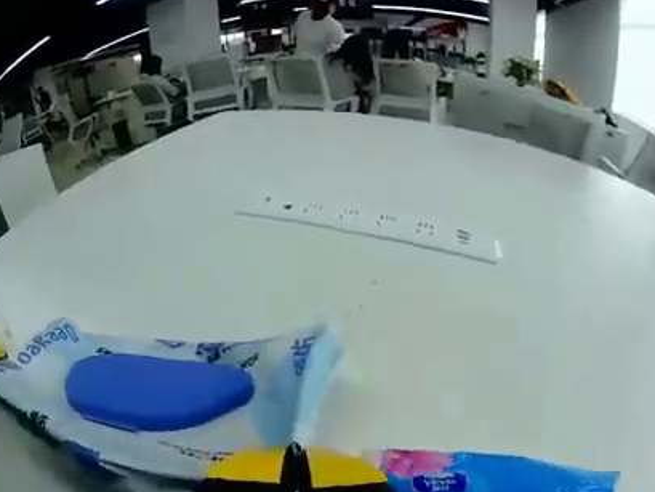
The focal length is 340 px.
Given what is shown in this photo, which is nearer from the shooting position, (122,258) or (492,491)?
(492,491)

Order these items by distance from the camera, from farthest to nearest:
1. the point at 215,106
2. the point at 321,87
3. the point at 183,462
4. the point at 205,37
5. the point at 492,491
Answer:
the point at 205,37 > the point at 215,106 > the point at 321,87 > the point at 183,462 > the point at 492,491

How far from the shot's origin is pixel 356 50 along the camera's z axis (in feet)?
6.67

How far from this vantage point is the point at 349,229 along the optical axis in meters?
0.35

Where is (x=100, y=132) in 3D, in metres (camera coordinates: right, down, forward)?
(-2.537, -1.434, 3.129)

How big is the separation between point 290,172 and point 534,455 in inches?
17.56

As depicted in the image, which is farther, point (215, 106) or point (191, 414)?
point (215, 106)

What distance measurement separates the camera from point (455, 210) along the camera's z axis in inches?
15.51

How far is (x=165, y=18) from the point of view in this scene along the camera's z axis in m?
3.40

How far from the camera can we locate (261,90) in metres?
2.58

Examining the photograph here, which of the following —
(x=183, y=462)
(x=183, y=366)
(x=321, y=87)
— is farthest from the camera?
(x=321, y=87)

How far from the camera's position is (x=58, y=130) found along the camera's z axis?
3.23 m

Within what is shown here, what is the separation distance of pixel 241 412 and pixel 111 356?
0.10 meters

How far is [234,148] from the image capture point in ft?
2.00

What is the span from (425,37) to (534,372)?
15.509ft

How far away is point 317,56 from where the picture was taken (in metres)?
1.98

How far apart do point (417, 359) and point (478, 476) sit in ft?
0.38

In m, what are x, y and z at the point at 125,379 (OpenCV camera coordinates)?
(-0.120, 0.077, 0.165)

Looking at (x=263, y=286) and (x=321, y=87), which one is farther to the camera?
(x=321, y=87)

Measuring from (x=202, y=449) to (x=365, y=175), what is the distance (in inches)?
16.32

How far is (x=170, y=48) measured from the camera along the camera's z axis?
3.65 meters

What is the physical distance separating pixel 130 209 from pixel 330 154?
32.5cm

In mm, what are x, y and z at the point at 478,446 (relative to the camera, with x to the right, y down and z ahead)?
(92, 111, 159)
